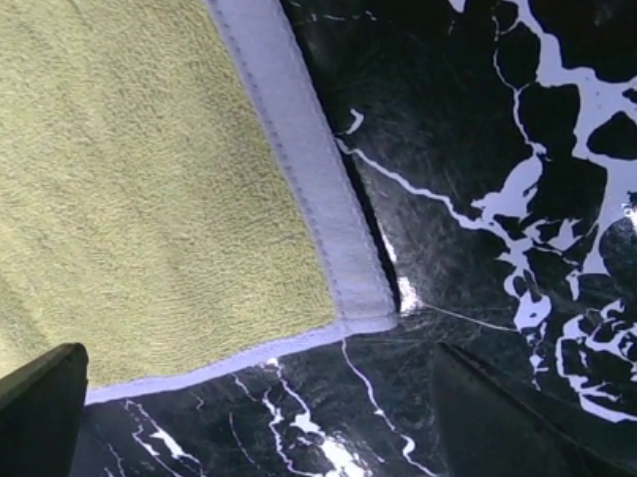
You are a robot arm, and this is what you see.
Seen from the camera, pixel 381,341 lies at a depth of 7.5 in.
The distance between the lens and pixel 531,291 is 6.7 in.
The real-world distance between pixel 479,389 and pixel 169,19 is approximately 4.6 in.
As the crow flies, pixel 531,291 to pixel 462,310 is 0.8 in.
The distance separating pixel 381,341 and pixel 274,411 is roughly 2.1 in.
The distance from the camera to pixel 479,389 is 4.7 in.
